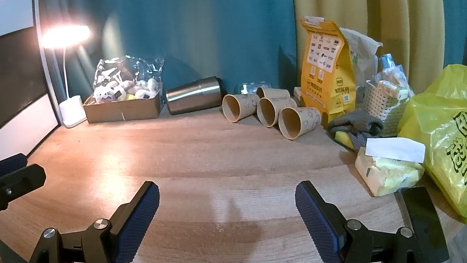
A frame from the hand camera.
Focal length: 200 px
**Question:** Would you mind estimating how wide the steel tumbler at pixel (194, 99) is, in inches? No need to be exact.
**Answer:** 3 inches

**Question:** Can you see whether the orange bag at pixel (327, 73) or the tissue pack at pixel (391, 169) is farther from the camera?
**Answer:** The orange bag

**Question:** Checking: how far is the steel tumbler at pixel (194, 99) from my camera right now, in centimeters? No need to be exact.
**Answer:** 55 centimeters

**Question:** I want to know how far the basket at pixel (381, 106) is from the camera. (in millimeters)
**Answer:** 357 millimeters

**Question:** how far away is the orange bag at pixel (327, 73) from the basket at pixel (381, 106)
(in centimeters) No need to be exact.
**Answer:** 15 centimeters

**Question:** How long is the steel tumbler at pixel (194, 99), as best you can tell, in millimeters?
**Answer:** 164 millimeters

